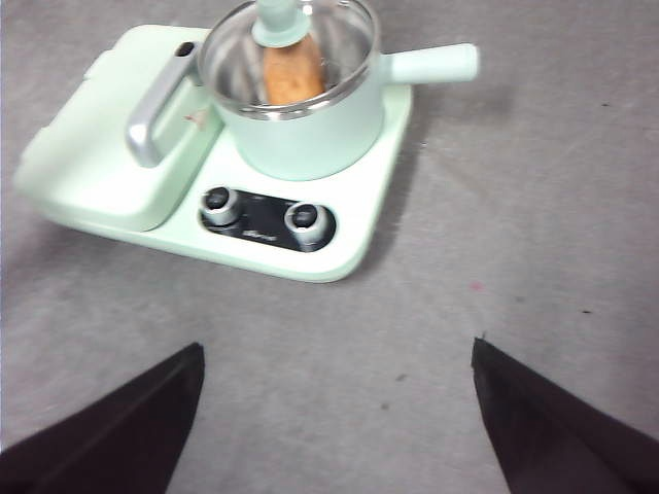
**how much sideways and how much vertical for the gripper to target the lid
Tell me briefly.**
55 millimetres left and 90 millimetres up, then it's aligned.

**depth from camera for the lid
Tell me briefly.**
376 millimetres.

